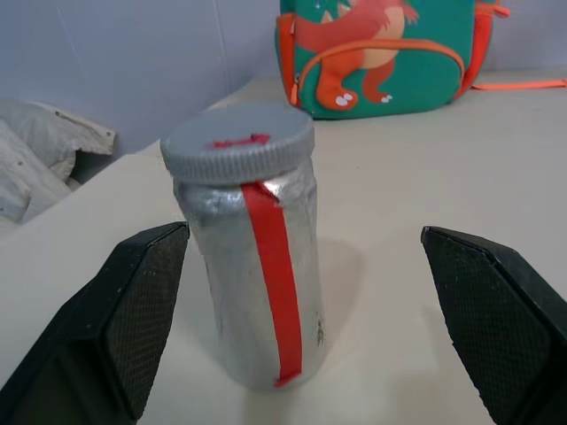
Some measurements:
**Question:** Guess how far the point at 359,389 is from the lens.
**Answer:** ~134 mm.

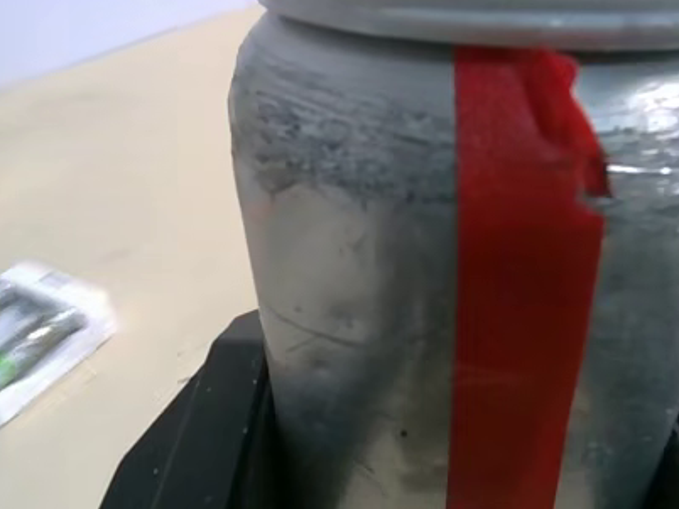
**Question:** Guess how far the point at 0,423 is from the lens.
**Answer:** ~266 mm.

